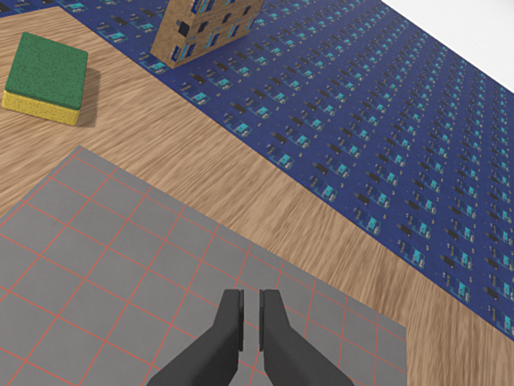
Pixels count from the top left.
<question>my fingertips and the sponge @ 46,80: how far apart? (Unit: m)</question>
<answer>0.408 m</answer>
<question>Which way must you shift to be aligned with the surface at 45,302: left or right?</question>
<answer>left</answer>
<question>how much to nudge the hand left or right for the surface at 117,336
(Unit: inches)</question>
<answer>left: 4.0 in</answer>
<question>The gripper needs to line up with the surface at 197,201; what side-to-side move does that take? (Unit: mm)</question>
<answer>left: 59 mm</answer>
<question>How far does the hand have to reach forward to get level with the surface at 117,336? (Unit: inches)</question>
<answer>6.9 in</answer>
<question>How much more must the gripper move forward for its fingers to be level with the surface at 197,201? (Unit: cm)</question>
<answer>33.5 cm</answer>
